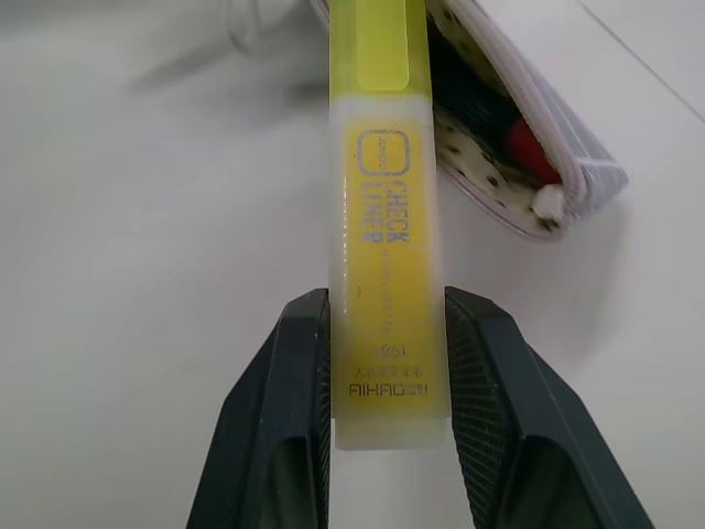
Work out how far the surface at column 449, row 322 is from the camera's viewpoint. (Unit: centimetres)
8.6 centimetres
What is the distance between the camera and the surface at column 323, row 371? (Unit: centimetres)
7.0 centimetres
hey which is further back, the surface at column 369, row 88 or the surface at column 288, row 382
The surface at column 369, row 88
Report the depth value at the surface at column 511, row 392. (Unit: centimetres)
6.2 centimetres
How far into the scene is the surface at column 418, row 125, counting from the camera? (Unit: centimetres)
10.0 centimetres
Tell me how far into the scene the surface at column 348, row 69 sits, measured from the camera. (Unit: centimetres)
10.3 centimetres
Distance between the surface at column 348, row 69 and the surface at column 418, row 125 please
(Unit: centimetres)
2.2 centimetres
